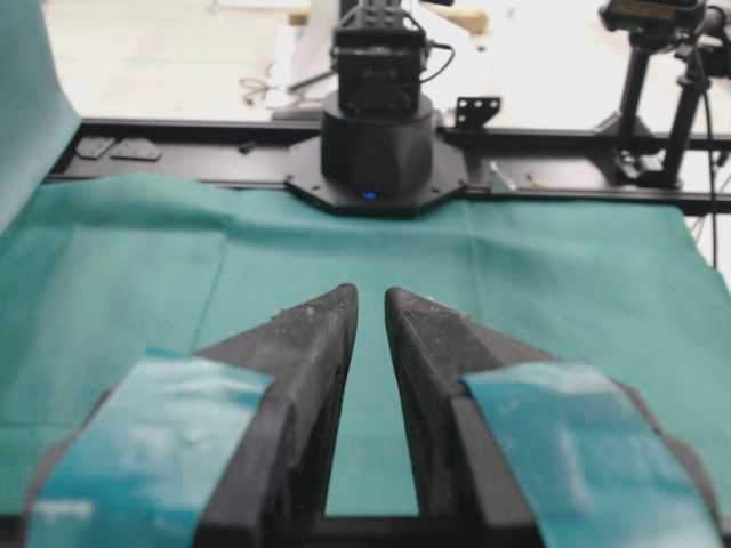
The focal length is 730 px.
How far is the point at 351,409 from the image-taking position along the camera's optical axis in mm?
501

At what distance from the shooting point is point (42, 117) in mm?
802

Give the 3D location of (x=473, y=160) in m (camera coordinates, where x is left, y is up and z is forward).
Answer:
(-0.143, 0.131, 0.873)

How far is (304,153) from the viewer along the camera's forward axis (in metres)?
0.819

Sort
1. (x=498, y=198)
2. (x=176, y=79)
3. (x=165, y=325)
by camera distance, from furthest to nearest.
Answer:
(x=176, y=79)
(x=498, y=198)
(x=165, y=325)

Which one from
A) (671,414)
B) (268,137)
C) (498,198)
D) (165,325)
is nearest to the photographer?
(671,414)

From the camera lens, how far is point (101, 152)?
2.822ft

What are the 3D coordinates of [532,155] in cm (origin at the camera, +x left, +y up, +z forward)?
(-22.2, 14.1, 90.1)

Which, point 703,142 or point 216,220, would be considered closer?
point 216,220

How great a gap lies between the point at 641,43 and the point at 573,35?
6.378ft

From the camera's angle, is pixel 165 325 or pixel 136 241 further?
pixel 136 241

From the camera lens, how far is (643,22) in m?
0.632

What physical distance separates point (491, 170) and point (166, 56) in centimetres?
210.3

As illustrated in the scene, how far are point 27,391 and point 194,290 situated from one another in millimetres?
160

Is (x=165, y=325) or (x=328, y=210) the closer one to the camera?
(x=165, y=325)

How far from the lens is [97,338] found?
1.848 ft

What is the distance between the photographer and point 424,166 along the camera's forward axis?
2.502ft

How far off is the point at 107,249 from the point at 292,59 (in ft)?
6.411

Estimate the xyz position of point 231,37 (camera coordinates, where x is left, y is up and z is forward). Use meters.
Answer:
(0.477, 0.903, 2.823)

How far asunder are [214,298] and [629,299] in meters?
0.353

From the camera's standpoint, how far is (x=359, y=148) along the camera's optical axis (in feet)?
2.382

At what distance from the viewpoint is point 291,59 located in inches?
98.68

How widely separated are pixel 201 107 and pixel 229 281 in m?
1.682
